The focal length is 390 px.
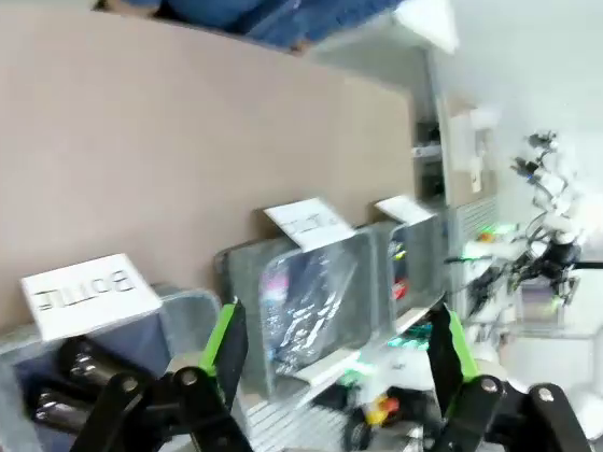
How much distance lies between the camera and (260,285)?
49.5 centimetres

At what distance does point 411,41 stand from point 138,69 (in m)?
3.279

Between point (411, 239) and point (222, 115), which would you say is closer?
point (222, 115)

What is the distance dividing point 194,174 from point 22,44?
0.296 m

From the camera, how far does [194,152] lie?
1.736ft

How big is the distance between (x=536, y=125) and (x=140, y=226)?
11.153 ft

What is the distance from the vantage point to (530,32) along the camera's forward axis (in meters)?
2.677

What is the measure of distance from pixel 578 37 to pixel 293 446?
3571mm

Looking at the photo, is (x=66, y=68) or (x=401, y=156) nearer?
(x=66, y=68)

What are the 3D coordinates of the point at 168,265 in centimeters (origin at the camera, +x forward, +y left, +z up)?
(49.6, 17.6, -5.2)

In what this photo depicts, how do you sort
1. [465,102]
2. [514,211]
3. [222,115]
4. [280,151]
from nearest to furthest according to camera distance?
[222,115]
[280,151]
[465,102]
[514,211]

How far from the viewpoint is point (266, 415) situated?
82.1cm

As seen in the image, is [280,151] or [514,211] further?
[514,211]

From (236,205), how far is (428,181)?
2.562 meters

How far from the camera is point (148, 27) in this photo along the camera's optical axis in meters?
0.463

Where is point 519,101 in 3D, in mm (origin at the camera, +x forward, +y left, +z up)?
(2912, -1886, 1084)

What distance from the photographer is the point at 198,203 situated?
536 millimetres

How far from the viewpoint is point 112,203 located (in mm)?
436

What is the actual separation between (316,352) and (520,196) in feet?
9.050

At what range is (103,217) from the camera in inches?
16.84

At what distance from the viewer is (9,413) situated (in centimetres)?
29.4

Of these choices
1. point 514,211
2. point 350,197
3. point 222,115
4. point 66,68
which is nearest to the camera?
point 66,68

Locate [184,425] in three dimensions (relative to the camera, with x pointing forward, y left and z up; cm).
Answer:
(9.1, 3.1, -5.2)
